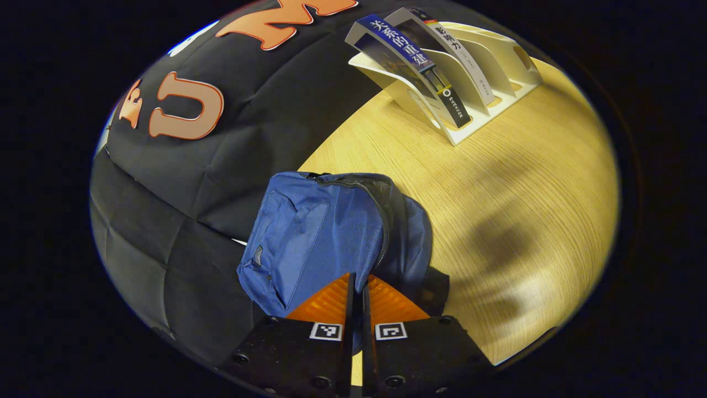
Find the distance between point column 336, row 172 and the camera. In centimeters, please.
45.8cm
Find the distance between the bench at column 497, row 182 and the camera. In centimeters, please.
17.0cm
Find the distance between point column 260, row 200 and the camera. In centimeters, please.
75.0cm
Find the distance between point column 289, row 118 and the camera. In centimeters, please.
50.9cm
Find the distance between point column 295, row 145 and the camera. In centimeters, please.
61.0cm
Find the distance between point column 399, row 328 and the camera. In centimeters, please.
6.2cm
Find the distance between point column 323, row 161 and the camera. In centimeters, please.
54.9cm
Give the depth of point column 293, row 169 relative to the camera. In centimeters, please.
70.5cm
